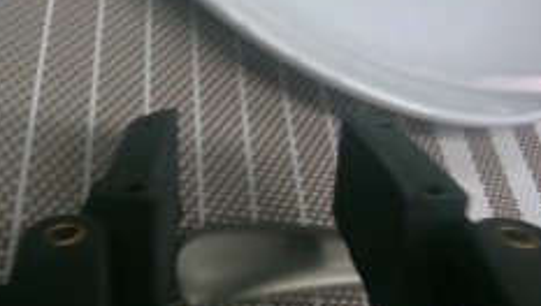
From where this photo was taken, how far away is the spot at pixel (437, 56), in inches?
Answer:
That's 6.8 in.
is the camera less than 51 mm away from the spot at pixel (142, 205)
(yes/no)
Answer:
No.
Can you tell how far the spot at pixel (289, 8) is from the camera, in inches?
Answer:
6.1 in.
